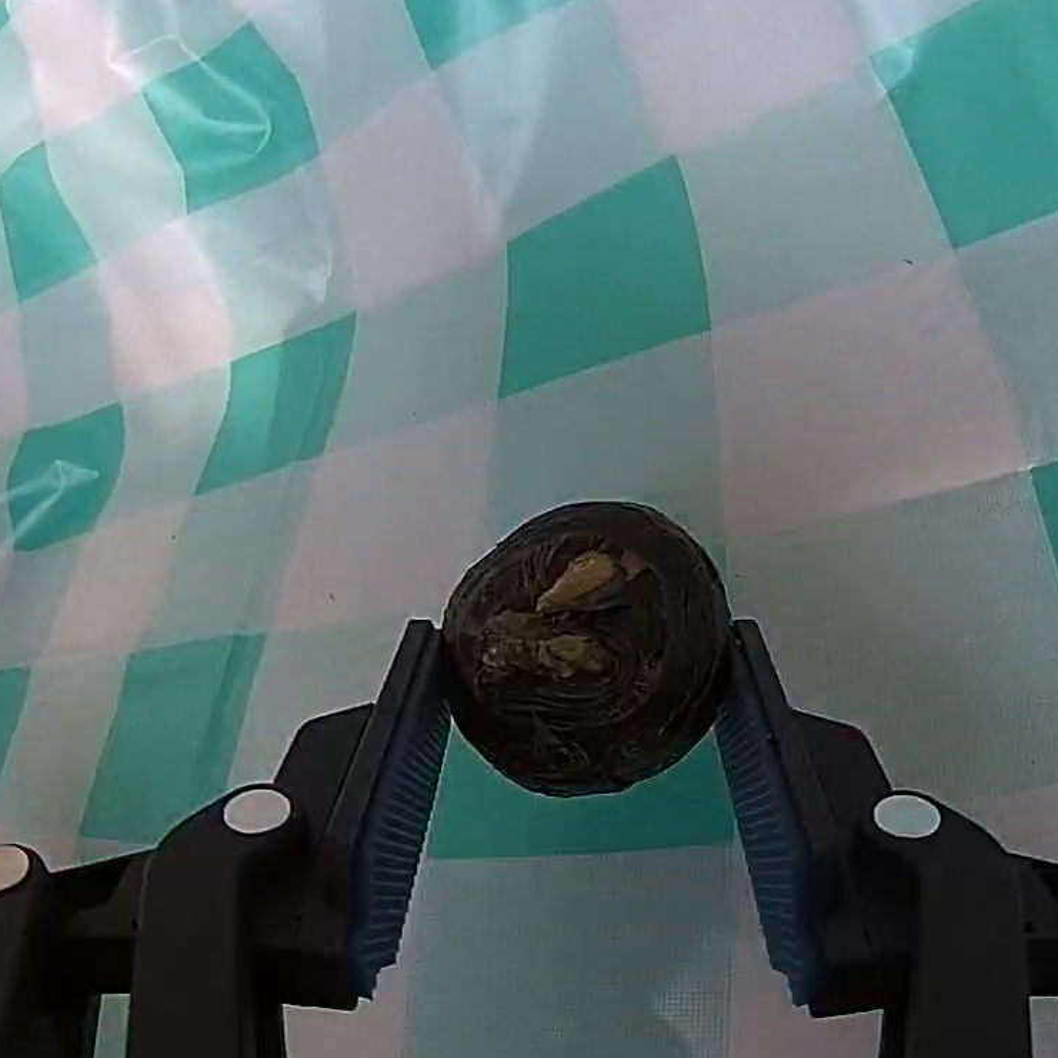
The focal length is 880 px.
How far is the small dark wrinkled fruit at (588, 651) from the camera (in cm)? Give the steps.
Real size ≈ 3.8 cm
Opposite edges: (572, 504), (604, 791)
Size in pixels = √((604 - 572)² + (791 - 504)²) = 289 px
Depth = focal length · real size / size in pixels = 880 · 3.8 / 289 = 11.6 cm
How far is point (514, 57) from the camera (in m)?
0.238
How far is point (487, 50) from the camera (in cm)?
24.0
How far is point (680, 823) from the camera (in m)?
0.128
